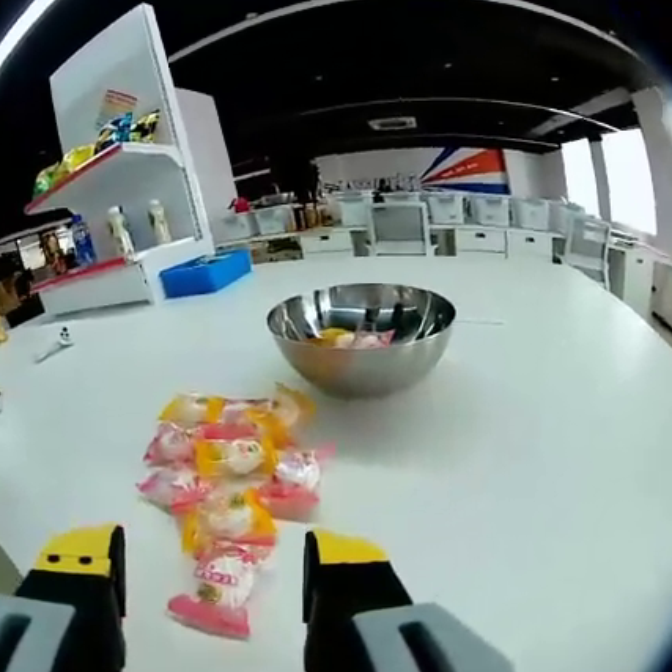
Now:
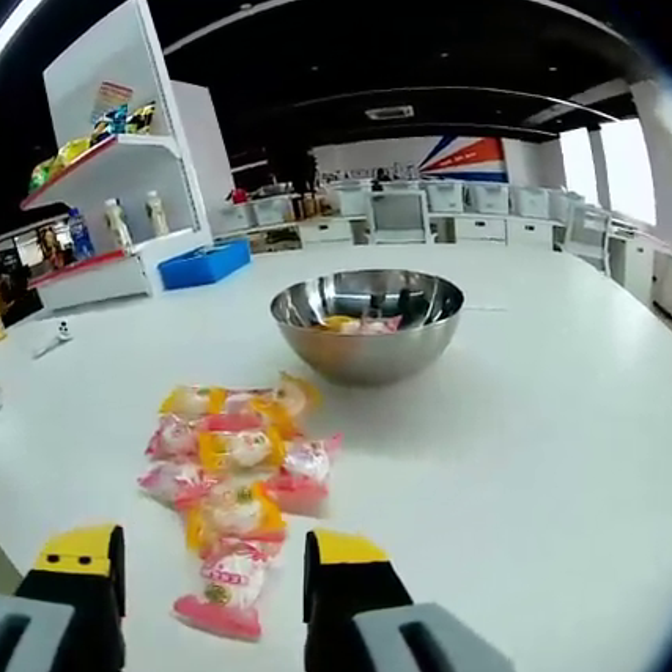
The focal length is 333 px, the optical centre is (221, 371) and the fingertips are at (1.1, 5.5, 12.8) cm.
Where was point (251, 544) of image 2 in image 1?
[242, 547]
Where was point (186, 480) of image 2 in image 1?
[182, 486]
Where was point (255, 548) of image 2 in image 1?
[245, 551]
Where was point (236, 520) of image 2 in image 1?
[229, 524]
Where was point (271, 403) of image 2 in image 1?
[266, 413]
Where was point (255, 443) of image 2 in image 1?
[249, 451]
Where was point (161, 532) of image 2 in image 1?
[158, 535]
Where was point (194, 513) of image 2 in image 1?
[190, 517]
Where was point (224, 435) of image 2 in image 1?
[219, 443]
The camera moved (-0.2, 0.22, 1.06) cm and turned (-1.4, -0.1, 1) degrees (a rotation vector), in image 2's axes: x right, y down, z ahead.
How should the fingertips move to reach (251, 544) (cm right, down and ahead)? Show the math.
Match in image 1: (242, 547)
Lens distortion: too large to triangulate
Depth by eye ≈ 17.4 cm
Right of the camera ≈ 1.7 cm
Down from the camera ≈ 10.0 cm
Offset = (right, down, depth) − fingertips = (1.7, 10.0, 17.4) − (1.1, 5.5, 12.8) = (0.6, 4.5, 4.6) cm
Is that point where the fingertips would close? no
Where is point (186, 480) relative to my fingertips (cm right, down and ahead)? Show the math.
Match in image 1: (182, 486)
Lens distortion: small
With the camera's turn undone = (182, 486) rotated by (1.4, 0.1, -1) degrees = (185, 478)
Parallax in y = 478 − 480 = -2 px, too small to triangulate
Depth by eye ≈ 23.7 cm
Right of the camera ≈ -2.6 cm
Down from the camera ≈ 8.1 cm
Offset = (right, down, depth) − fingertips = (-2.6, 8.1, 23.7) − (1.1, 5.5, 12.8) = (-3.7, 2.6, 10.9) cm
Is that point where the fingertips would close? no
